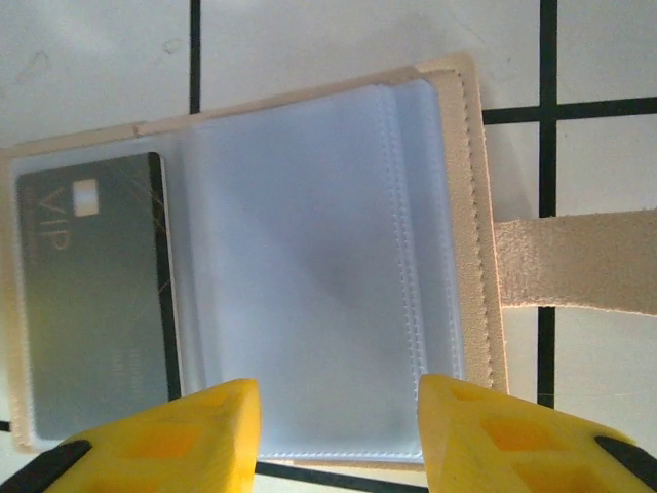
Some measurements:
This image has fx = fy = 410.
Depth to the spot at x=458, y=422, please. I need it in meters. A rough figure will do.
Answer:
0.07 meters
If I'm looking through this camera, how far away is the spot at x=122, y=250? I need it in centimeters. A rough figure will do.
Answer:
12 centimeters
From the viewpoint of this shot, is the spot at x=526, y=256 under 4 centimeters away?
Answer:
nope
